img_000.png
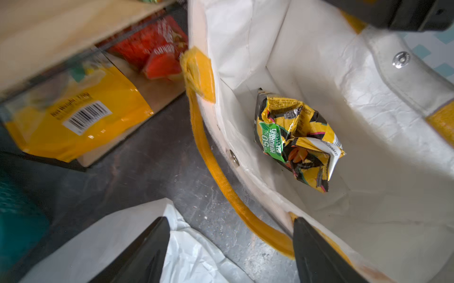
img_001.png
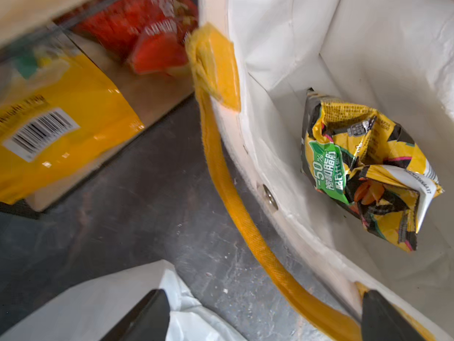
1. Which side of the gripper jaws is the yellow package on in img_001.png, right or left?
left
